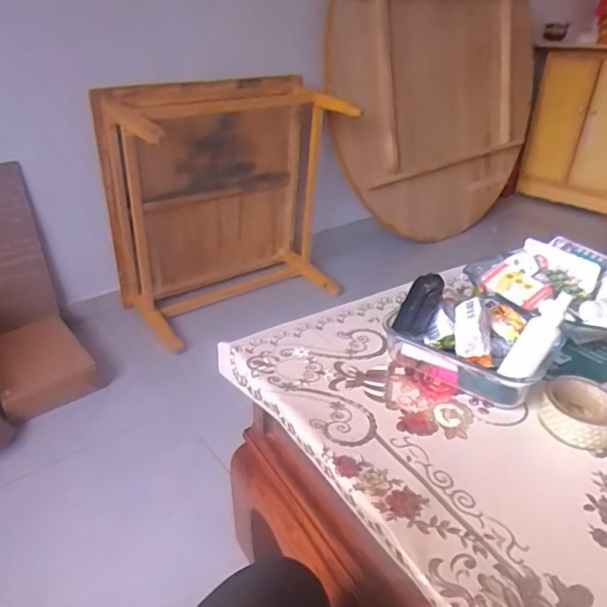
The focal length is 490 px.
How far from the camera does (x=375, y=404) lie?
2.144ft

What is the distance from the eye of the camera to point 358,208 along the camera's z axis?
2200 mm

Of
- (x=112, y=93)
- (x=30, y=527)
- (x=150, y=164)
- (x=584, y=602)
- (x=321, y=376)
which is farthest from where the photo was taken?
(x=150, y=164)

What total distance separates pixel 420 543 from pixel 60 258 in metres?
1.567

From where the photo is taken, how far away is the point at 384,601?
655 mm

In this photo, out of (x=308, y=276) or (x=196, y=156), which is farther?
(x=308, y=276)

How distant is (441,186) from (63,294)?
1.705 m

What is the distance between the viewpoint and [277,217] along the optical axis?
203.9cm

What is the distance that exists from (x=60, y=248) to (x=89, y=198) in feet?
0.710

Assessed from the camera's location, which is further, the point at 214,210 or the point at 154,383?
the point at 214,210

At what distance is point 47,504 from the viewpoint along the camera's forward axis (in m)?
1.208

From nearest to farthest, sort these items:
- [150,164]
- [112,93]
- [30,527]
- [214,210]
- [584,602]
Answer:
[584,602]
[30,527]
[112,93]
[150,164]
[214,210]

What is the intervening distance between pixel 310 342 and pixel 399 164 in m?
1.704

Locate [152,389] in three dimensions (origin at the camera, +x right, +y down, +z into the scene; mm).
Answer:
(-451, 255, 1447)

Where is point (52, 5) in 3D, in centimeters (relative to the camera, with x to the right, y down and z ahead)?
(-39.3, -46.6, 75.7)

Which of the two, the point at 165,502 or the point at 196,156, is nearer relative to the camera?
the point at 165,502

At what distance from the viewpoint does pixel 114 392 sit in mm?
1428

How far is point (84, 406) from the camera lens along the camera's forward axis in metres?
1.382

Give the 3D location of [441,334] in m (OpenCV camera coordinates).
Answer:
(0.192, 0.042, 0.685)

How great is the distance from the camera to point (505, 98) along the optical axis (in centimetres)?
238.5

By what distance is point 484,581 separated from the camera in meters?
0.447

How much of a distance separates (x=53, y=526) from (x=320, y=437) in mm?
963

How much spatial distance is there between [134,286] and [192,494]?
0.852m
